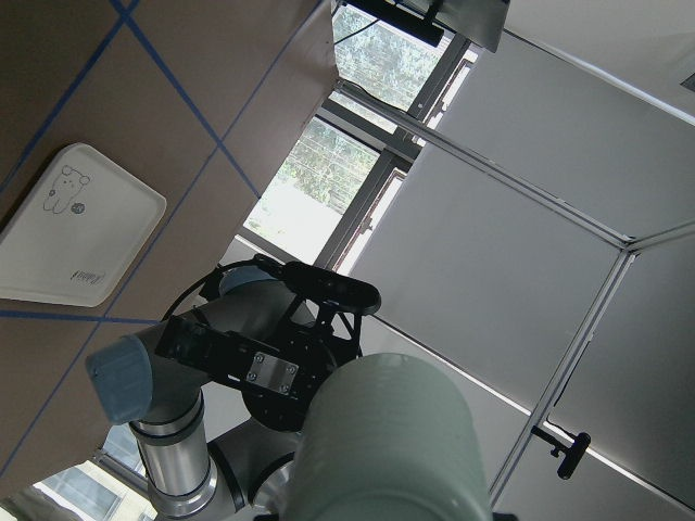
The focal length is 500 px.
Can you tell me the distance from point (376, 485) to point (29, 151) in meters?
0.59

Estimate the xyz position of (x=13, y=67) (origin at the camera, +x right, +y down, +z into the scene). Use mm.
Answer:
(-325, -190, 488)

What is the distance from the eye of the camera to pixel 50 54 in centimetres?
51.8

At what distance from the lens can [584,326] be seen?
1275 mm

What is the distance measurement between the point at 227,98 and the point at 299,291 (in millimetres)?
590

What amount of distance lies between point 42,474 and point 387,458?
121.1 centimetres

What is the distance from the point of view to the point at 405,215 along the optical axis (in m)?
2.40

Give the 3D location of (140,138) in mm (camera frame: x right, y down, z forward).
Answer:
(-302, -181, 735)

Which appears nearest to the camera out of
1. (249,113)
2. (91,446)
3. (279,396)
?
(279,396)

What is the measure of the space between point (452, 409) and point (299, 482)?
0.06 meters

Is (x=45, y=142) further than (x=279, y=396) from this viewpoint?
Yes

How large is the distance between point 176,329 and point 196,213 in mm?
739

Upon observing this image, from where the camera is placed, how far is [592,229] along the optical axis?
1.29m

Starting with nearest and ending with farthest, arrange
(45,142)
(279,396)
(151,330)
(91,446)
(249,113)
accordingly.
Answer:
1. (279,396)
2. (151,330)
3. (45,142)
4. (249,113)
5. (91,446)

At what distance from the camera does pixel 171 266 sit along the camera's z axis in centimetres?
108.8

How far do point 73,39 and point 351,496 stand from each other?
573mm

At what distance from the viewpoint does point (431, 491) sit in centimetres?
14.2

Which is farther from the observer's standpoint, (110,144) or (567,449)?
(567,449)

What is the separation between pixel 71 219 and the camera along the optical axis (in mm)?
693

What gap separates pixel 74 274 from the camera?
773 mm

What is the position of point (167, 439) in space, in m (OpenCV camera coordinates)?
(-0.175, 0.172, 0.491)

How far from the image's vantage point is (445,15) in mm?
1147
